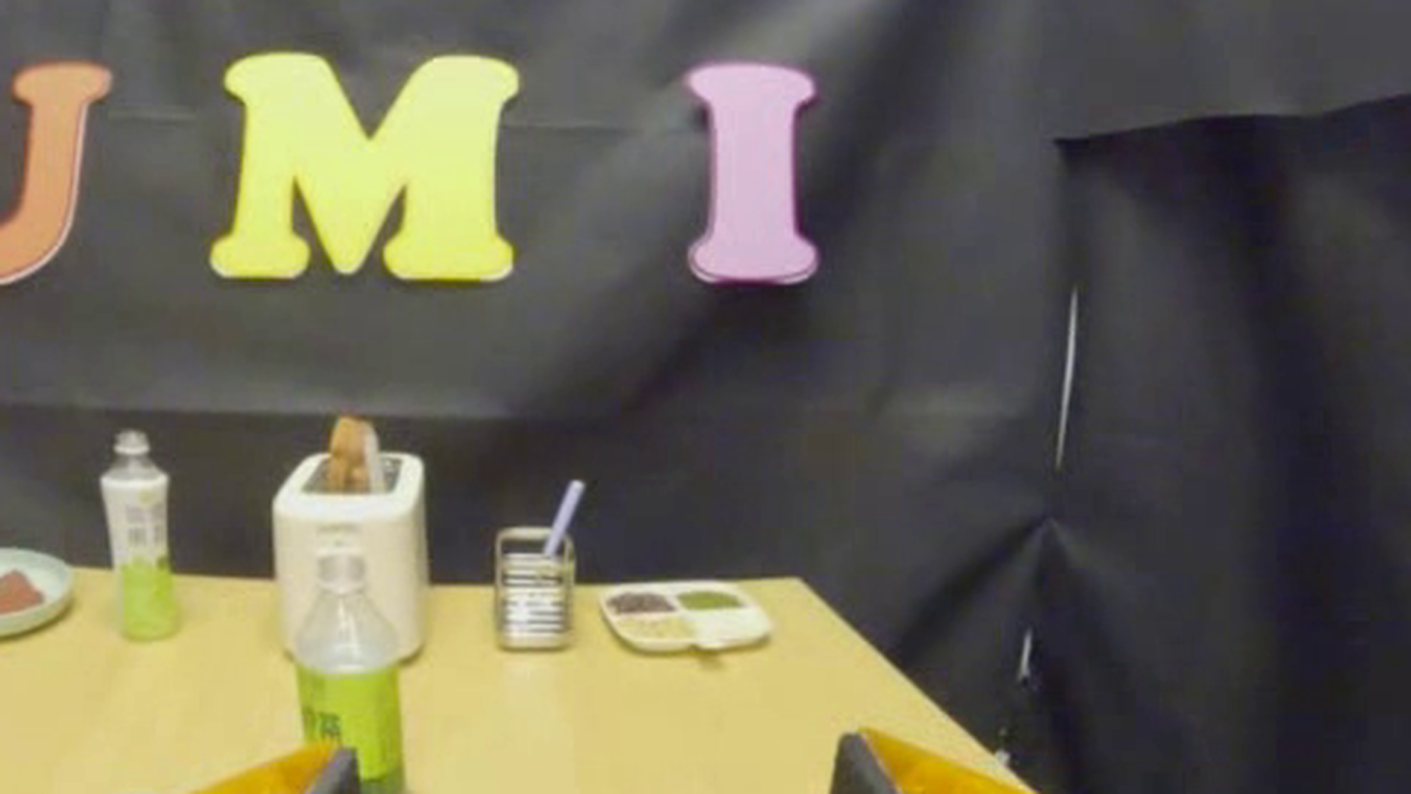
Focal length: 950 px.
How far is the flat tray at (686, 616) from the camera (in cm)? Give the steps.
Physical span ≈ 16.1 cm
Opposite edges: (604, 619), (768, 619)
Span in the image = 768 - 604 = 164 px
Distance = focal length · physical span / span in the image = 950 · 16.1 / 164 = 93.3 cm
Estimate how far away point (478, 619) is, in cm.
91.5
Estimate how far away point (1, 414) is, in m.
0.966
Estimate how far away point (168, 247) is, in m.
0.996
